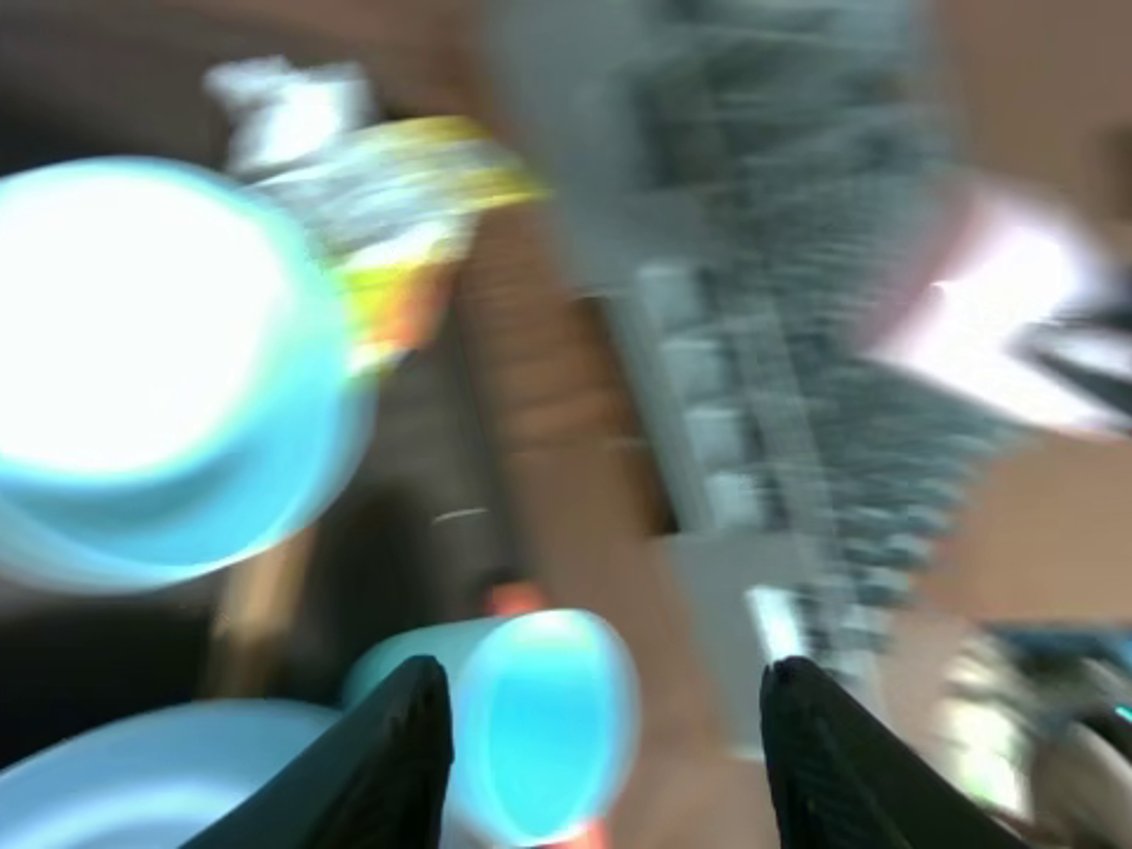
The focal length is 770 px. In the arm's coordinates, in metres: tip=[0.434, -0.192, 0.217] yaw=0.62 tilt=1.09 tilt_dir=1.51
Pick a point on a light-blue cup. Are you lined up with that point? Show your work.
Light-blue cup: pixel (83, 529)
Spot straight below the gripper: (48, 672)
Offset right in the picture: about -0.006 m (measured in the arm's xy plane; from this camera angle, the point appears right of the landing spot)
Offset up in the picture: about 0.040 m
Picture right, in the arm's axes = (cos(yaw), sin(yaw)) = (cos(0.62), sin(0.62)) = (0.814, 0.581)
Picture up, in the arm's axes = (-sin(yaw), cos(yaw)) = (-0.581, 0.814)
Move = offset right * picture right + offset up * picture up = -0.006 * (0.814, 0.581) + 0.040 * (-0.581, 0.814) = (-0.028, 0.029) m
Goal = tip + move = (0.434, -0.192) + (-0.028, 0.029) = (0.406, -0.163) m
Length of the move = sqrt((-0.028)^2 + 0.029^2) = 0.040 m
Lined up (within 0.02 m)? 0.040 >= 0.02, so no
